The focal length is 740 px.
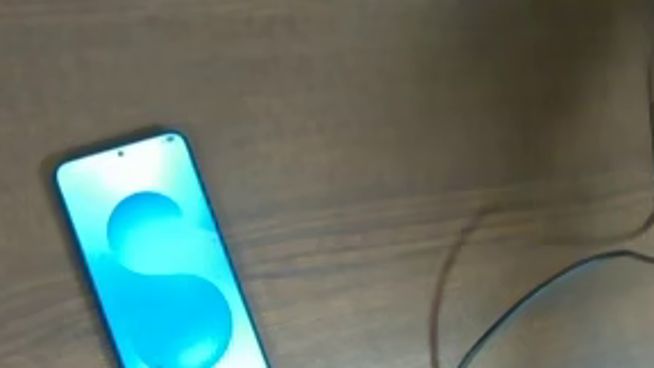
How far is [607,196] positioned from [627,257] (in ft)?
0.157

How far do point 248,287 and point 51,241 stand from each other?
0.111 metres

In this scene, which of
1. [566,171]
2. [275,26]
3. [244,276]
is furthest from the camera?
[566,171]

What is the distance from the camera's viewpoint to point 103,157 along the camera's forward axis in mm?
394

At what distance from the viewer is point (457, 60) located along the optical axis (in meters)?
0.518

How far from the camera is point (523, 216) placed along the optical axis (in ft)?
1.682

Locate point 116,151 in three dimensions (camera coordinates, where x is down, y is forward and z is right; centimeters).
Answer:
(-1.8, 39.8, -11.4)

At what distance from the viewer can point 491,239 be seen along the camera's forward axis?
0.498 meters

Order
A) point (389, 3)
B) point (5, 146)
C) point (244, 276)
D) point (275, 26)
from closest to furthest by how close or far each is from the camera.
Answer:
1. point (5, 146)
2. point (244, 276)
3. point (275, 26)
4. point (389, 3)

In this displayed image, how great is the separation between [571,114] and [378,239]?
193 millimetres

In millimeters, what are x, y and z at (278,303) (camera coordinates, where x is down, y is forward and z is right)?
(70, 426, -29)

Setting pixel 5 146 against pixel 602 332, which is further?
pixel 602 332

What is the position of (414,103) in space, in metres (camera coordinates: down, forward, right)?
(-0.053, 0.496, 0.058)

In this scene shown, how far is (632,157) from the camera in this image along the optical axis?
56.8 cm

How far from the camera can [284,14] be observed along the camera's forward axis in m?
0.469

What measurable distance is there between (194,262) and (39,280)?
0.263 feet

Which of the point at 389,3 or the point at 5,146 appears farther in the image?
the point at 389,3

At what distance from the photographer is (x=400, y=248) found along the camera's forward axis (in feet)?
1.532

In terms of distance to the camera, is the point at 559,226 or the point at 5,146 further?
the point at 559,226

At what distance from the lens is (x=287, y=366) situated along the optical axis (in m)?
0.420

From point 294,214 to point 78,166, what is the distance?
0.127 m

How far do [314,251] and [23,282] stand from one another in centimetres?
16.4

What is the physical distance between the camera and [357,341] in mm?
441
